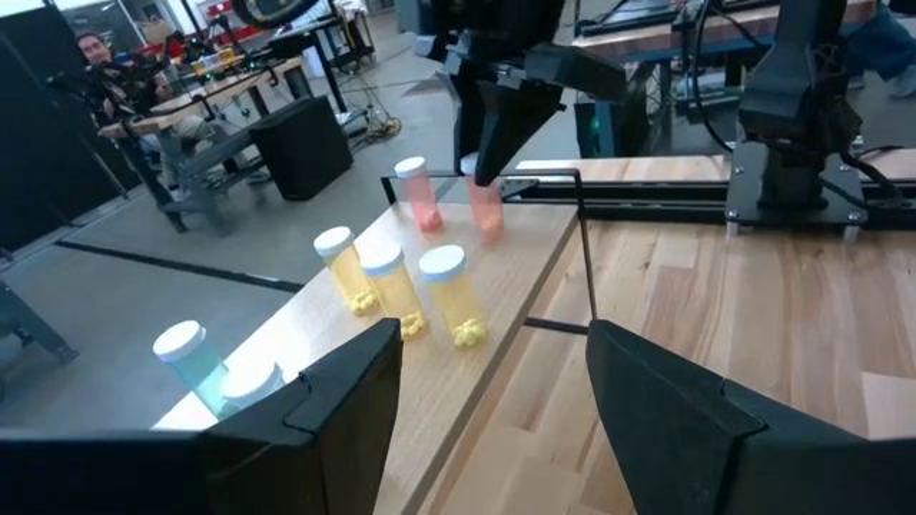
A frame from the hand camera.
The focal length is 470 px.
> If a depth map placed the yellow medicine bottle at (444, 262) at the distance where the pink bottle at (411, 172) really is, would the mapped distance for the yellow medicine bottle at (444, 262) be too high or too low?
too high
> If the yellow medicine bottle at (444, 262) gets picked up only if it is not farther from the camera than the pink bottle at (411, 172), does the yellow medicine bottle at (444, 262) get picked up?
yes
